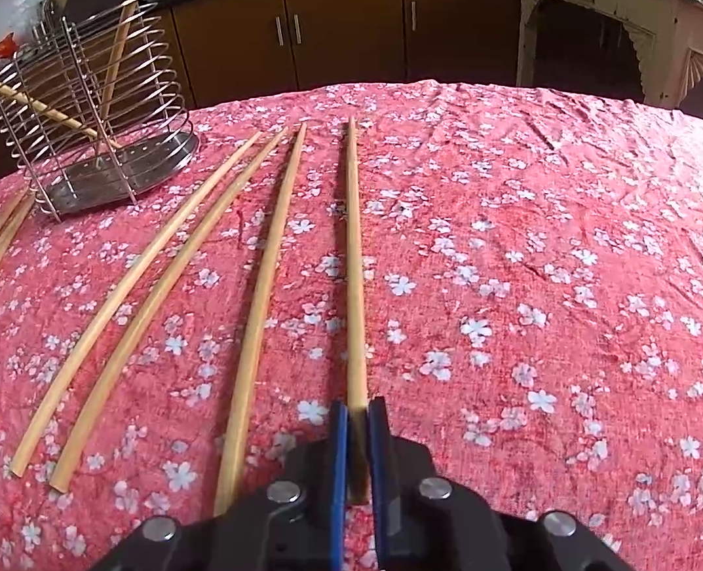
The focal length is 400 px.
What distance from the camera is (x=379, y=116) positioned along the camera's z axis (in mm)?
295

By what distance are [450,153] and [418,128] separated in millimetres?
42

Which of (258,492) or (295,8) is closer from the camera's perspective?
(258,492)

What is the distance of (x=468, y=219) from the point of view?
7.75 inches

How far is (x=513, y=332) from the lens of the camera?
0.482 ft

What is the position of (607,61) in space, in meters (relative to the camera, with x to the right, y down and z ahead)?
(0.913, -0.833, 1.075)

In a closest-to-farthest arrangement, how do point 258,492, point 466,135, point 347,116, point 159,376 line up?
point 258,492 < point 159,376 < point 466,135 < point 347,116

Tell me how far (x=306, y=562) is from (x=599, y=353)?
132 mm

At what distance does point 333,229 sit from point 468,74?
136.8 cm

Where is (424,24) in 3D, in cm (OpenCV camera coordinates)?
(23.7, -88.1, 113.1)

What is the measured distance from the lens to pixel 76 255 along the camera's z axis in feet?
0.693

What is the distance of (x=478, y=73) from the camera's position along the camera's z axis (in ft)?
4.146

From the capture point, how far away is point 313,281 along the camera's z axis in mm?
174

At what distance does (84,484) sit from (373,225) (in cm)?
17.4

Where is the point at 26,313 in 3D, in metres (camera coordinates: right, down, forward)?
(-0.192, 0.012, 0.180)

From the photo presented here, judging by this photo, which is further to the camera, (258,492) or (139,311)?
(139,311)

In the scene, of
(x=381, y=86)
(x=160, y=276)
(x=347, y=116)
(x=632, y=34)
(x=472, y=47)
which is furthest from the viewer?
(x=472, y=47)

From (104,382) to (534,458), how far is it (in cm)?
16.4

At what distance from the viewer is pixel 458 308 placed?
0.158 metres

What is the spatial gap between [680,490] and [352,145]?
25.8 centimetres

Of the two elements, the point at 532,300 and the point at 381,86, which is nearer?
the point at 532,300

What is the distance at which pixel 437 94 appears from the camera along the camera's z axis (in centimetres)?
32.8

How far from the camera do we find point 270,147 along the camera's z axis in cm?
26.3
